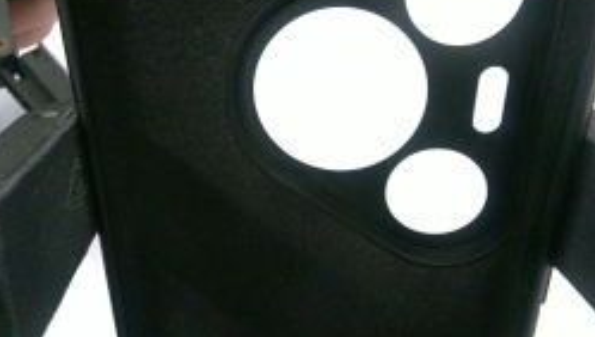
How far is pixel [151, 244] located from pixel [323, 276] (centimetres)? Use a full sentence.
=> Between pixel [151, 244] and pixel [323, 276], the distance is 3.1 cm.
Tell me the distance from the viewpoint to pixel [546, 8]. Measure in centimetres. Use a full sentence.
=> The photo places pixel [546, 8] at a depth of 7.7 cm.
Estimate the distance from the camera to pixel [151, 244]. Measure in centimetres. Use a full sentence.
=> The camera is separated from pixel [151, 244] by 9.3 cm.
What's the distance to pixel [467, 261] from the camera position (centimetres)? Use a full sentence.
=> Looking through the camera, pixel [467, 261] is about 9.3 cm away.
